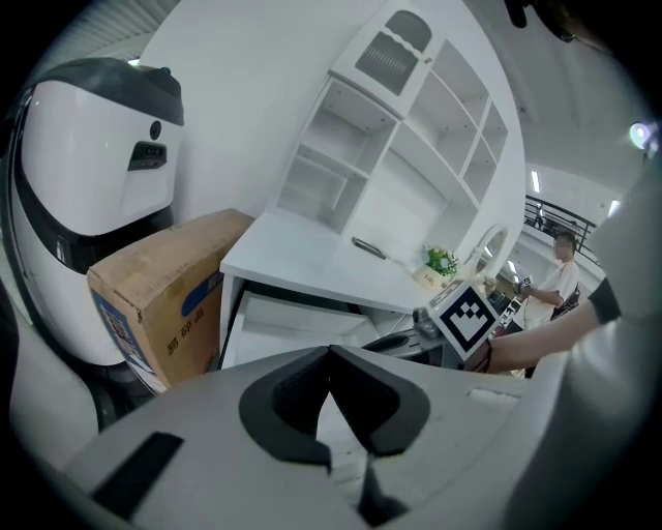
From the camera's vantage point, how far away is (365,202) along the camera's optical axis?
793 mm

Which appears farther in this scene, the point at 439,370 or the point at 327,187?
the point at 327,187

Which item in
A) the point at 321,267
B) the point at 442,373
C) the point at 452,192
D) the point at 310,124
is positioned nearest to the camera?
the point at 442,373

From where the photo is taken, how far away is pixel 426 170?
26.50 inches

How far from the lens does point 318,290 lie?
0.775 ft

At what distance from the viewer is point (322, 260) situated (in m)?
0.34

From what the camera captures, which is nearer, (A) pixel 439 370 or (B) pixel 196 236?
(A) pixel 439 370

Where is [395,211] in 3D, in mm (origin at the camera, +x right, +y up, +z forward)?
(388, 321, 854)

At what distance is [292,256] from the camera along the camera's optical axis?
29.2cm

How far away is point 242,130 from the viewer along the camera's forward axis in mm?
501

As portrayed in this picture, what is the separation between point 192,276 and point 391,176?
93.5cm

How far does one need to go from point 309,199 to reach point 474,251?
159.2 cm

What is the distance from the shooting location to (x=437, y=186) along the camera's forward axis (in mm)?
789

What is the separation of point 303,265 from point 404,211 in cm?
84.1

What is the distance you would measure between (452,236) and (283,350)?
107.4cm

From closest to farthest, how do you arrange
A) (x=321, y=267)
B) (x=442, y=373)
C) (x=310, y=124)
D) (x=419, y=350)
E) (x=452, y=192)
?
(x=442, y=373) < (x=419, y=350) < (x=321, y=267) < (x=310, y=124) < (x=452, y=192)

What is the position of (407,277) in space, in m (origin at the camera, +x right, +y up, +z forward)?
(0.297, -0.046, 0.563)

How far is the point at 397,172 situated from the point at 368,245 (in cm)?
45.8

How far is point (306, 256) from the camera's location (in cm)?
32.0

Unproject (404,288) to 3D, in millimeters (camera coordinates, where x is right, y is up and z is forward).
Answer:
(226, -67, 440)

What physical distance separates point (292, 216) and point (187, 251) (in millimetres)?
364

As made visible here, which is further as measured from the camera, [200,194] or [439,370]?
[200,194]

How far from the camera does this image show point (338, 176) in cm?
69.3
